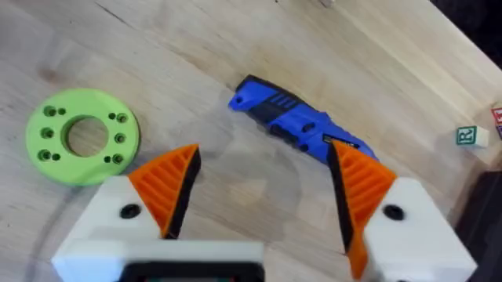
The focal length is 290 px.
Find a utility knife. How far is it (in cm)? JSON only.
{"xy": [294, 121], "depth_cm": 29.8}
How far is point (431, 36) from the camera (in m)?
0.46
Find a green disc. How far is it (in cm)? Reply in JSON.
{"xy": [82, 135], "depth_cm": 27.0}
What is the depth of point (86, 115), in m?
0.26
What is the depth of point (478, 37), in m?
1.90
